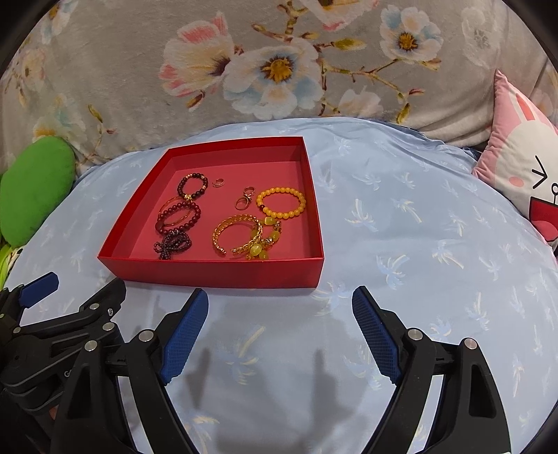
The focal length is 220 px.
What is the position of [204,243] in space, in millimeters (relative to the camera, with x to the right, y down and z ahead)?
(-90, 10, 246)

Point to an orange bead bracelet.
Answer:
[282, 202]

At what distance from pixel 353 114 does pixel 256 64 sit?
0.269 meters

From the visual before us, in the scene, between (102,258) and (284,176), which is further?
(284,176)

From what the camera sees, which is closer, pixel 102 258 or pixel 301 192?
pixel 102 258

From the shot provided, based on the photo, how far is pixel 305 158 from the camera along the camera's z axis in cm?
28.7

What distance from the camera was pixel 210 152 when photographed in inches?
13.42

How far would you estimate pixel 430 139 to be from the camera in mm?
422

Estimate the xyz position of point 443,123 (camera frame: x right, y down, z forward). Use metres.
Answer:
(0.434, -0.295, 0.395)

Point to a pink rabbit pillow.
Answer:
[523, 167]

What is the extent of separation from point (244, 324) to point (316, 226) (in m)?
0.111

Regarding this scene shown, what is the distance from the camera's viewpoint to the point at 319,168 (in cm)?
34.0

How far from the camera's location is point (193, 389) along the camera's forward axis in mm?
136

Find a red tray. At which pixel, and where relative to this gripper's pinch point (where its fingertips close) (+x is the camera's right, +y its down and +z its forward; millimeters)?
(216,272), offset (-57, -3, 52)

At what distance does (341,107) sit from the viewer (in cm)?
45.2

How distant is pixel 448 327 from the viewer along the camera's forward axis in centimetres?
15.7

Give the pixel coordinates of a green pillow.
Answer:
(32, 195)

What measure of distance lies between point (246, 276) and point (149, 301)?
114 millimetres

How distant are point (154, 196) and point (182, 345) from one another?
11.55 inches

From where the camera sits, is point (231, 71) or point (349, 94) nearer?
point (231, 71)

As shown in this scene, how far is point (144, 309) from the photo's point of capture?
0.184m
